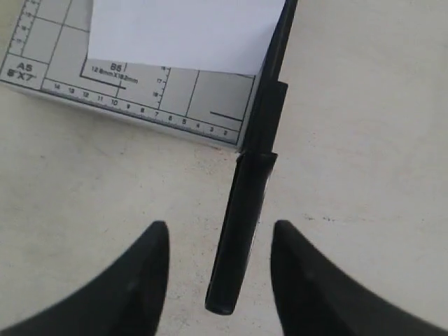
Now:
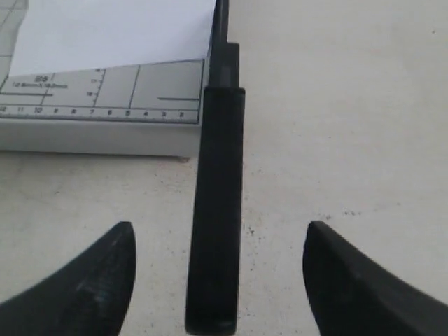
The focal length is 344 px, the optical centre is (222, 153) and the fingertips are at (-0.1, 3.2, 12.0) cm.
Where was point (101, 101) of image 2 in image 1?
[164, 105]
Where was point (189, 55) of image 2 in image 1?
[242, 70]
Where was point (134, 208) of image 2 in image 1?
[176, 179]
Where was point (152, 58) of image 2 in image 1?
[210, 64]
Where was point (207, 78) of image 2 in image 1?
[252, 102]
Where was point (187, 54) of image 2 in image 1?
[241, 69]
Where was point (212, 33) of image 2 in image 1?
[267, 53]
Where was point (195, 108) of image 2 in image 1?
[237, 128]
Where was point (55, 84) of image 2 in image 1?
[127, 76]
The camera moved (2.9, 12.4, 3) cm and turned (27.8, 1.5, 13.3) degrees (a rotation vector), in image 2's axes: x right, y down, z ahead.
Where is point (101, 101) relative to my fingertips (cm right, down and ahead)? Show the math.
In image 1: (164, 105)
Lens distortion: small
With the camera's turn undone = (164, 105) rotated by (-27.8, -1.5, -13.3) degrees = (161, 293)
Disparity in y = 293 - 101 = 192 px
Pixels from centre = 293 - 153 = 140 px
Depth = (focal length * move down - pixels from centre * move ahead) / disparity = (344 * 12.4 - 140 * 3) / 192 = (4265.6 - 420) / 192 = 3845.6 / 192 = 20.0 cm
Right of the camera = (x - centre x) * depth / focal length = (101 - 222) * 20.0 / 344 = -7.0 cm
Down from the camera = (y - centre y) * depth / focal length = (101 - 153) * 20.0 / 344 = -3.0 cm
Offset = (right, down, depth) - fingertips = (-7.0, -3.0, 20.0) - (-0.1, 3.2, 12.0) = (-6.9, -6.2, 8.0) cm
Would the fingertips close on that exact spot? no
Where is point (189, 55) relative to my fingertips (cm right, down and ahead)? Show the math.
In image 1: (242, 70)
Lens distortion: small
With the camera's turn undone = (242, 70) rotated by (-27.8, -1.5, -13.3) degrees = (233, 237)
Disparity in y = 237 - 55 = 182 px
Pixels from centre = 237 - 153 = 84 px
Depth = (focal length * move down - pixels from centre * move ahead) / disparity = (344 * 12.4 - 84 * 3) / 182 = (4265.6 - 252) / 182 = 4013.6 / 182 = 22.1 cm
Right of the camera = (x - centre x) * depth / focal length = (189 - 222) * 22.1 / 344 = -2.1 cm
Down from the camera = (y - centre y) * depth / focal length = (55 - 153) * 22.1 / 344 = -6.3 cm
Offset = (right, down, depth) - fingertips = (-2.1, -6.3, 22.1) - (-0.1, 3.2, 12.0) = (-2.0, -9.5, 10.1) cm
Would the fingertips close on that exact spot? no
